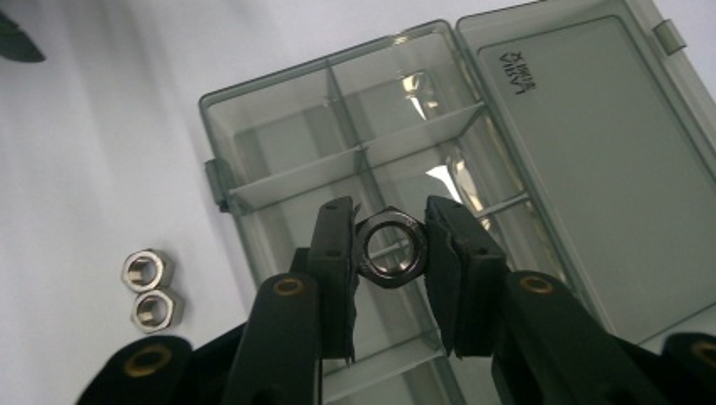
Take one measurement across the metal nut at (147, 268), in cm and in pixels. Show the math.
Real size ≈ 2.1 cm
Edges: (147, 250), (147, 291)
Apparent size = 291 − 250 = 41 px
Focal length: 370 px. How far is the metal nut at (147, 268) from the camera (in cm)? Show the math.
Distance = focal length × real size / apparent size = 370 × 2.1 / 41 = 19.0 cm
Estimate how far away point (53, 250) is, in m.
0.199
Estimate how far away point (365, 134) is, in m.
0.216
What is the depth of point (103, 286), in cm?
19.6
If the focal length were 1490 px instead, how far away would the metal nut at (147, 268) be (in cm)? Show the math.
Distance = focal length × real size / apparent size = 1490 × 2.1 / 41 = 76.3 cm
